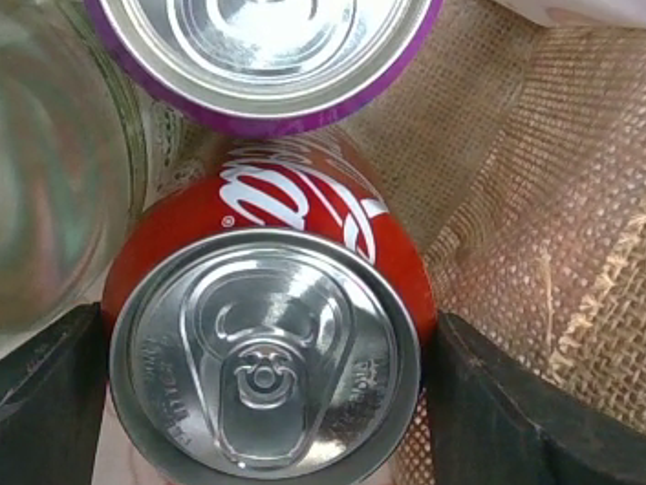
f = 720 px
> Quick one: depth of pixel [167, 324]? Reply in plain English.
From where the picture was taken, pixel [167, 324] is about 111 mm away.
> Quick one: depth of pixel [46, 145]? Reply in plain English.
From where the picture was taken, pixel [46, 145] is about 109 mm away.
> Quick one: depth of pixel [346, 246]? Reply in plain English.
From where the picture was taken, pixel [346, 246] is about 114 mm away.
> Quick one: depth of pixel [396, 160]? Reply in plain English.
From where the picture was taken, pixel [396, 160] is about 238 mm away.
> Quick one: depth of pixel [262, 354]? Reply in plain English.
From where the picture was taken, pixel [262, 354] is about 113 mm away.
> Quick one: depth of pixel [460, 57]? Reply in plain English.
From where the picture was taken, pixel [460, 57] is about 230 mm away.
